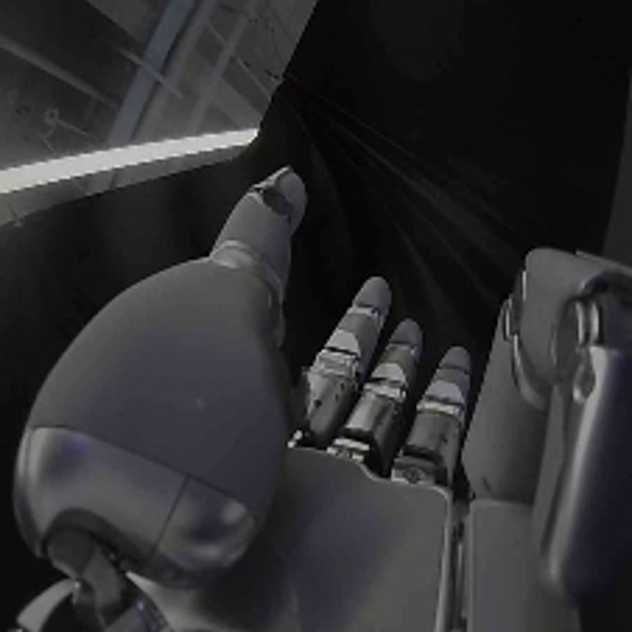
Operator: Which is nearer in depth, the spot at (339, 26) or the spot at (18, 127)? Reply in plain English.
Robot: The spot at (339, 26) is nearer.
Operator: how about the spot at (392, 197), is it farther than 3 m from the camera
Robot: No
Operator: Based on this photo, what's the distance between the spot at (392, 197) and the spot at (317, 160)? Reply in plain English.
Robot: Somewhere around 0.33 m.
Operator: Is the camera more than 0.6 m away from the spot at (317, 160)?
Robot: Yes
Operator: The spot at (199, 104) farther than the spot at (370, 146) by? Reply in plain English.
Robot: About 1.41 m further away.
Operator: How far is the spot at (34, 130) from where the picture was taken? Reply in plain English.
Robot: About 1.80 m.
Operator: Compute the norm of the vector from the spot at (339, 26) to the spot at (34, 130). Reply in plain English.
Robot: Looks like 1.94 m.
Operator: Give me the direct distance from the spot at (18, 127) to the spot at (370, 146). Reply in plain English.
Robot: That's roughly 2.10 m.
